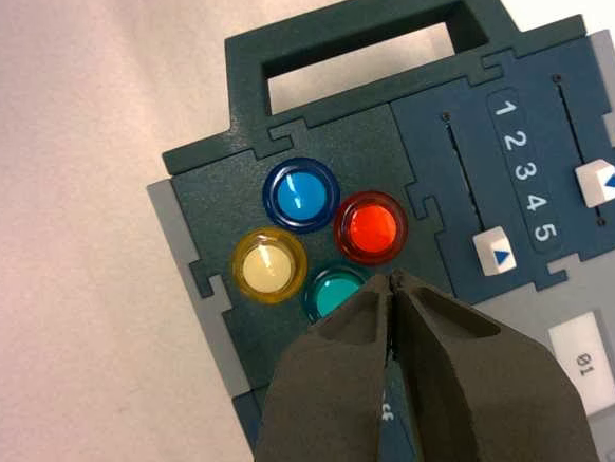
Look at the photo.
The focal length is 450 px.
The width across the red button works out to 32 millimetres.
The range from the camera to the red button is 194 millimetres.
